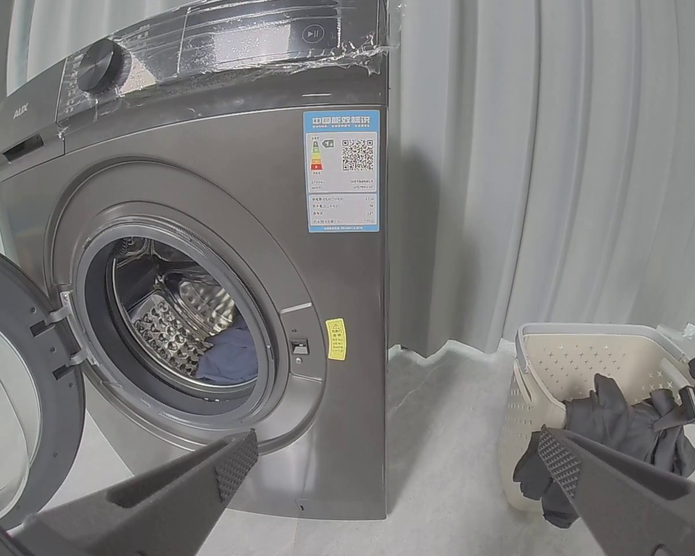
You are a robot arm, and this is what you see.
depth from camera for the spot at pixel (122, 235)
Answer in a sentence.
From where the picture was taken, the spot at pixel (122, 235) is about 0.318 metres away.
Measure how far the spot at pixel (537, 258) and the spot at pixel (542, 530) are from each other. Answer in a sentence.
The actual distance between the spot at pixel (537, 258) and the spot at pixel (542, 530) is close to 0.785 metres.
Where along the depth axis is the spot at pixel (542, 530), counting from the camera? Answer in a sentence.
The spot at pixel (542, 530) lies at roughly 0.422 metres from the camera.
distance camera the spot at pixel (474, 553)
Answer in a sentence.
Measured from the camera, the spot at pixel (474, 553) is 0.420 metres away.
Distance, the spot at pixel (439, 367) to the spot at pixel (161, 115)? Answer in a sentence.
A straight line from the spot at pixel (439, 367) to the spot at pixel (161, 115) would be 1.003 metres long.
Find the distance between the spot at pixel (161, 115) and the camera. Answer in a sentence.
The distance between the lens and the spot at pixel (161, 115) is 0.255 metres.
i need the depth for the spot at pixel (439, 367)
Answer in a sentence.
From the viewpoint of this photo, the spot at pixel (439, 367) is 0.984 metres away.
